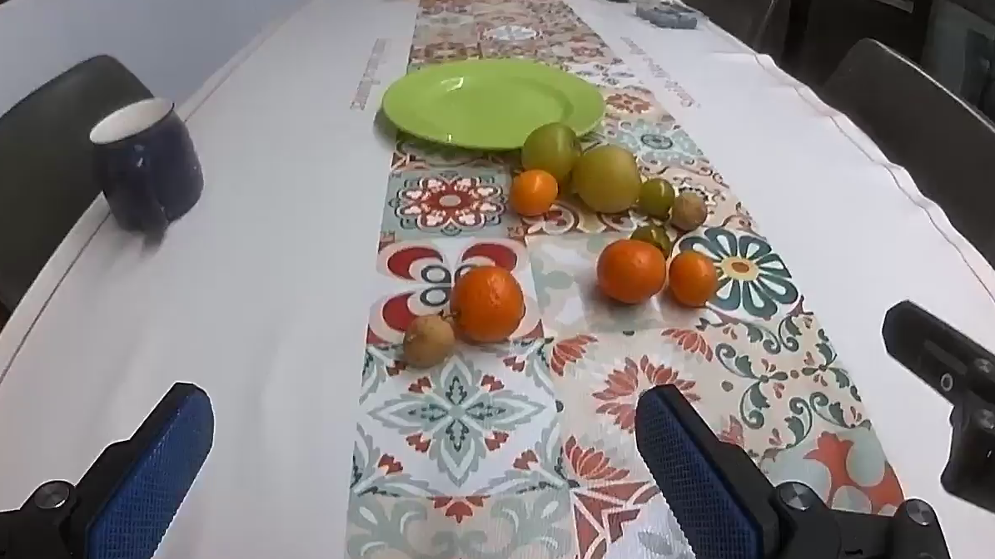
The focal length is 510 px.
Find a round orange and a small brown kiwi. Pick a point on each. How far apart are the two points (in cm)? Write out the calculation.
Round orange: at (487, 302), depth ≈ 26.4 cm
Small brown kiwi: at (430, 338), depth ≈ 25.9 cm
Gap across the image ≈ 3.5 cm
Depth gap = 26.4 − 25.9 = 0.5 cm
Total distance = √(gap across the image² + depth gap²) = √(3.5² + 0.5²) = 3.5 cm
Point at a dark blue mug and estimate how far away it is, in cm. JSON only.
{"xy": [147, 173], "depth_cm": 34.8}
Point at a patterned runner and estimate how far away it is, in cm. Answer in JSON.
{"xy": [480, 507], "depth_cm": 20.6}
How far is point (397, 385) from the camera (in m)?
0.263
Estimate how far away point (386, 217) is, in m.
0.381
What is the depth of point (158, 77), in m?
1.311
